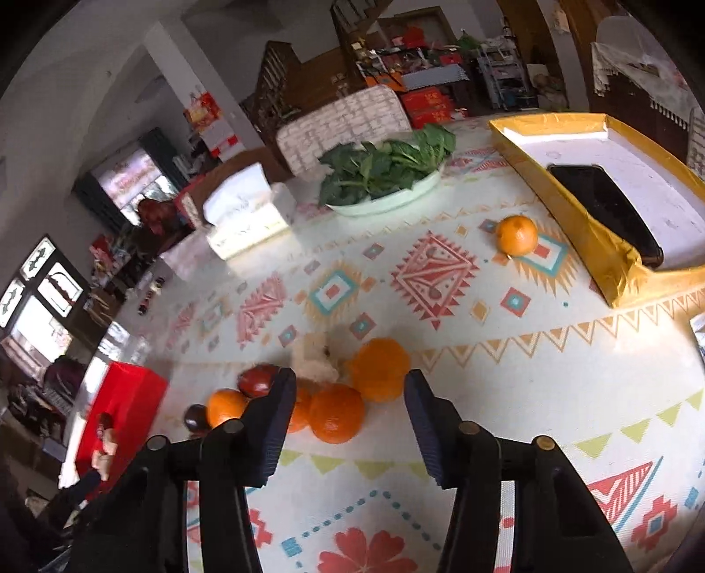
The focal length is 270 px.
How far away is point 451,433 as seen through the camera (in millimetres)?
73

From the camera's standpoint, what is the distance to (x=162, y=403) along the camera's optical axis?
0.843 feet

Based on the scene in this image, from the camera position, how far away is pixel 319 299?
9.70 inches

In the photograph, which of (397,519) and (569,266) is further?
(569,266)

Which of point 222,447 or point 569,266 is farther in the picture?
point 569,266

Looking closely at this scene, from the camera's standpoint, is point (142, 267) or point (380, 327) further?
point (142, 267)

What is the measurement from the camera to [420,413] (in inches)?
3.53

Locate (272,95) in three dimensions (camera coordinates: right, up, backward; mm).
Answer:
(-1077, 2968, -2891)

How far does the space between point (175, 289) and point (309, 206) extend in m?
0.338

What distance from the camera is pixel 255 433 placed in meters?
0.075

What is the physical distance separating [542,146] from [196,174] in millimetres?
3215

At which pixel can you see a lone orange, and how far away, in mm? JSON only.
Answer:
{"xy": [517, 235], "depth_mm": 158}

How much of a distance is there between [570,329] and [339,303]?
0.594 feet

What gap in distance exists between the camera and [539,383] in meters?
0.117

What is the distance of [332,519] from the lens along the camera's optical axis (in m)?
0.117

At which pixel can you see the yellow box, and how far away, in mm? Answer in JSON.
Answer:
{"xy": [573, 220], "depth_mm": 138}

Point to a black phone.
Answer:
(608,211)

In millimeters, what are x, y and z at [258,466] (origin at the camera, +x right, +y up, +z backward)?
(-26, -47, -65)

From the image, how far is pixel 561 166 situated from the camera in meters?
0.196

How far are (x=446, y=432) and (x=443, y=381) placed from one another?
0.078 metres
